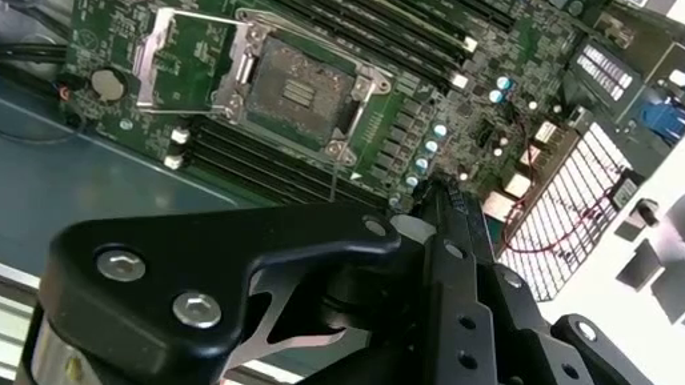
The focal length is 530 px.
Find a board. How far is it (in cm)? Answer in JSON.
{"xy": [469, 45], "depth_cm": 30.3}
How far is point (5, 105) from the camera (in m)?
0.341
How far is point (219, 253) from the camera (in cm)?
8.7
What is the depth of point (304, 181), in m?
0.372
